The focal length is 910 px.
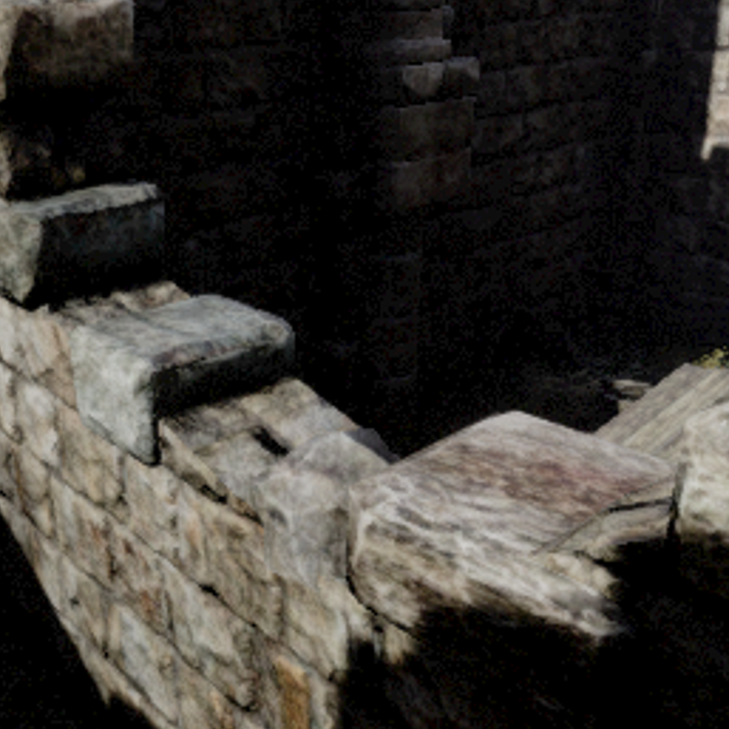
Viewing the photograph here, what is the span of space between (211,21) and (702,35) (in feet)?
21.4

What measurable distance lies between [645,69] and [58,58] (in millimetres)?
8810

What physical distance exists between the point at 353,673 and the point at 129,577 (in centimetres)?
157

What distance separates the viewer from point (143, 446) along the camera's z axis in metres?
3.77

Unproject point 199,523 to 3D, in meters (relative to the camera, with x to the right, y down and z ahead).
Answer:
(-0.69, 0.65, 3.66)

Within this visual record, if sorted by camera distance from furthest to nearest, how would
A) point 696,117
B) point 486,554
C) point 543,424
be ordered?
point 696,117 > point 543,424 > point 486,554

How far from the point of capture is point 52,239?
4252 millimetres

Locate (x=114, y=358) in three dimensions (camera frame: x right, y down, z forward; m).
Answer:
(-1.07, -0.02, 3.75)

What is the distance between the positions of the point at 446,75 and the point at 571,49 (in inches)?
125

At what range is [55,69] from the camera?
4.27m

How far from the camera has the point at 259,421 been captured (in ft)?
12.6

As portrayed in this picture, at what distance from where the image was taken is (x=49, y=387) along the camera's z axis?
4.45m

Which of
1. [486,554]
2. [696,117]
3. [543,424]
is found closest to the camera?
[486,554]

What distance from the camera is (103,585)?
4.53 meters

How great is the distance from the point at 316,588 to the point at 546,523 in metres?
0.92

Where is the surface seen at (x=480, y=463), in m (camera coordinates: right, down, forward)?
(0.36, 0.32, 2.97)

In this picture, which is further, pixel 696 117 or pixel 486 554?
pixel 696 117

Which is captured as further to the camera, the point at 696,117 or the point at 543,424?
the point at 696,117

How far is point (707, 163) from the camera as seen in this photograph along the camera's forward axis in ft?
37.6

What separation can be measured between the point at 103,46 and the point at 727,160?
29.0 feet

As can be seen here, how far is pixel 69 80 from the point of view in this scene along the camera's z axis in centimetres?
434

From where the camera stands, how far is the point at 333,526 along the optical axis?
3157 mm

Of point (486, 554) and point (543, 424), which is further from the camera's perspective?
point (543, 424)
